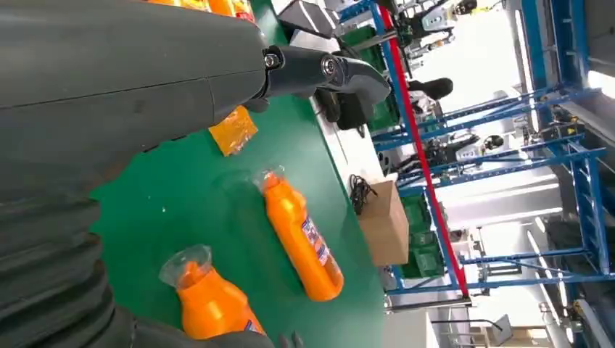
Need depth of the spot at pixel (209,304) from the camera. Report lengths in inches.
Roughly 13.7 inches from the viewpoint.

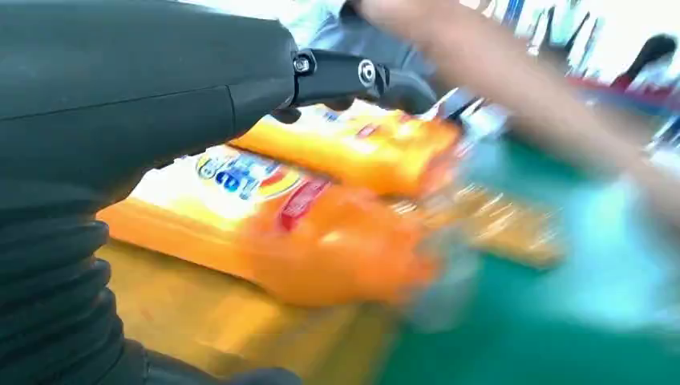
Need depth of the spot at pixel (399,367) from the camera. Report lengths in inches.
Roughly 7.3 inches from the viewpoint.

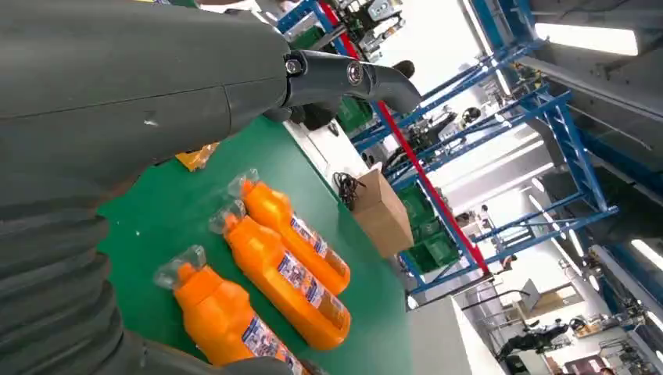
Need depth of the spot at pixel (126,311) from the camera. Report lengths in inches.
Roughly 13.1 inches from the viewpoint.

